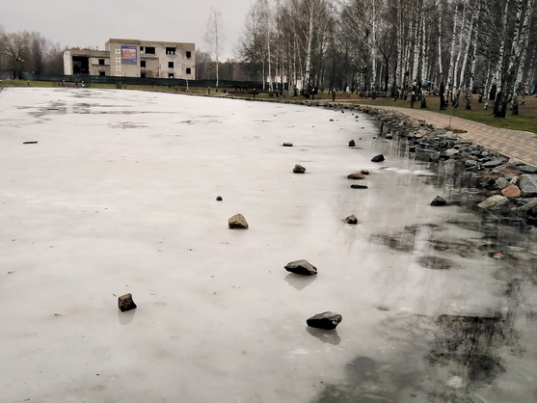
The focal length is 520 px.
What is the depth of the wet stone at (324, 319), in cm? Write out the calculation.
Endpoints: (306, 320), (341, 320)
True size ~ 26.1 cm
Size in the image = 341 - 306 = 35 px
Depth = focal length * true size / size in the image = 520 * 26.1 / 35 = 387.8 cm
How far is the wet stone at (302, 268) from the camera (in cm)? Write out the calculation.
Endpoints: (284, 266), (317, 268)
True size ~ 30.7 cm
Size in the image = sqrt((317 - 284)**2 + (268 - 266)**2) = 33 px
Depth = focal length * true size / size in the image = 520 * 30.7 / 33 = 483.8 cm
